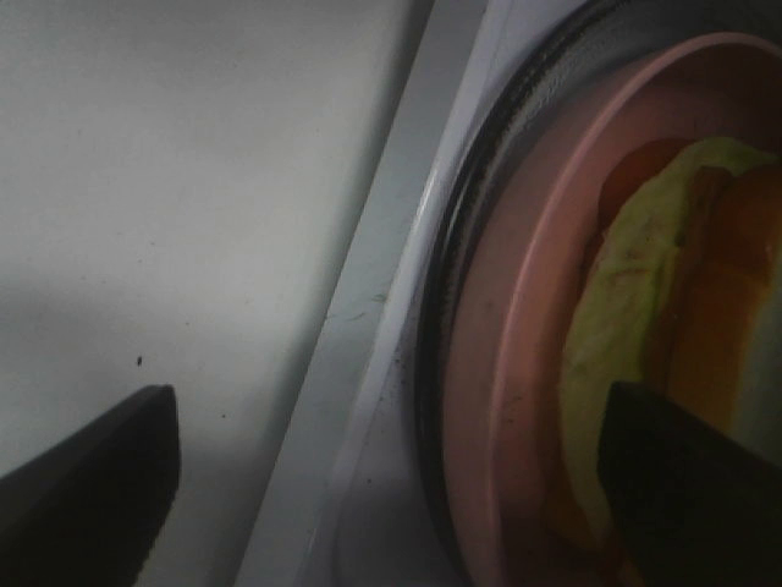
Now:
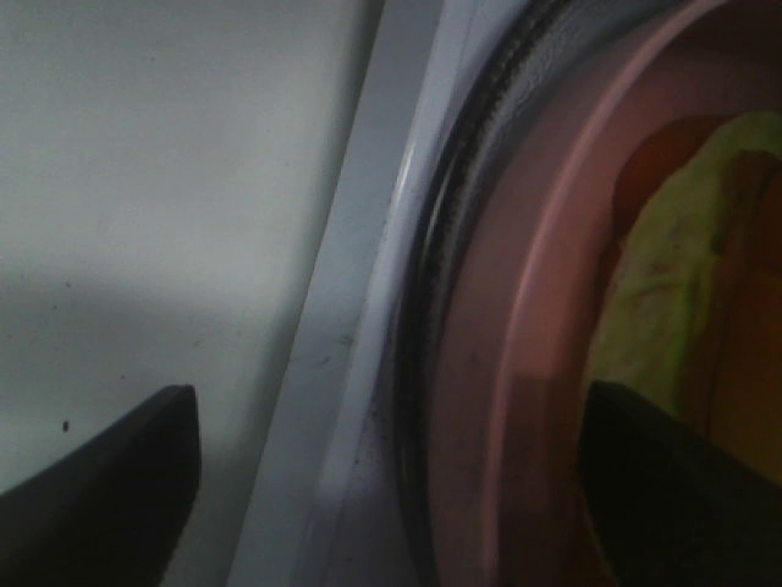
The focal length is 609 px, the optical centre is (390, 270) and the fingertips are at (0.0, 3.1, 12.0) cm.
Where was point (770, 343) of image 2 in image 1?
[717, 317]
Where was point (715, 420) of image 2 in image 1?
[671, 379]
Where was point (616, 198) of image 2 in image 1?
[601, 199]
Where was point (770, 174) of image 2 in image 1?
[725, 185]
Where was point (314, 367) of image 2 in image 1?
[350, 321]
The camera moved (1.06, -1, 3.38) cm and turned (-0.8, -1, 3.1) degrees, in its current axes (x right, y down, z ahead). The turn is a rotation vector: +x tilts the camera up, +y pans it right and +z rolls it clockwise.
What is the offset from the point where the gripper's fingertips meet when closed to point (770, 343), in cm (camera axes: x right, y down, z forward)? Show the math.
Same point in image 1: (717, 317)
Lens distortion: small
Without the rotation = (717, 317) rotated by (0.8, 1, -3.1) degrees = (732, 291)
Parallax in y = 291 − 343 = -52 px
Pixels from centre = 291 − 270 = 21 px
Depth = (focal length × move down − pixels from centre × move ahead) ÷ parallax = (609 × (-1) − 21 × 3.38) ÷ (-52) = (-609 − 70.98) ÷ (-52) = -679.98 ÷ (-52) = 13.1 cm
Right of the camera = (x − centre x) × depth ÷ focal length = (770 − 390) × 13.1 ÷ 609 = 8.2 cm
Down from the camera = (y − centre y) × depth ÷ focal length = (343 − 270) × 13.1 ÷ 609 = 1.6 cm
From the fingertips = (right, down, depth) − fingertips = (8.2, 1.6, 13.1) − (0.0, 3.1, 12.0) = (8.2, -1.5, 1.1) cm
If I closed now, would that point be between the fingertips? no
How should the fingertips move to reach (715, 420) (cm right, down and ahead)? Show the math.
Same point in image 1: (671, 379)
Lens distortion: small
Without the rotation = (671, 379) rotated by (0.8, 1, -3.1) degrees = (689, 355)
Parallax in y = 355 − 420 = -65 px
Pixels from centre = 355 − 270 = 85 px
Depth = (focal length × move down − pixels from centre × move ahead) ÷ parallax = (609 × (-1) − 85 × 3.38) ÷ (-65) = (-609 − 287.3) ÷ (-65) = -896.3 ÷ (-65) = 13.8 cm
Right of the camera = (x − centre x) × depth ÷ focal length = (715 − 390) × 13.8 ÷ 609 = 7.4 cm
Down from the camera = (y − centre y) × depth ÷ focal length = (420 − 270) × 13.8 ÷ 609 = 3.4 cm
From the fingertips = (right, down, depth) − fingertips = (7.4, 3.4, 13.8) − (0.0, 3.1, 12.0) = (7.4, 0.3, 1.8) cm
If I closed now, would that point be between the fingertips? no
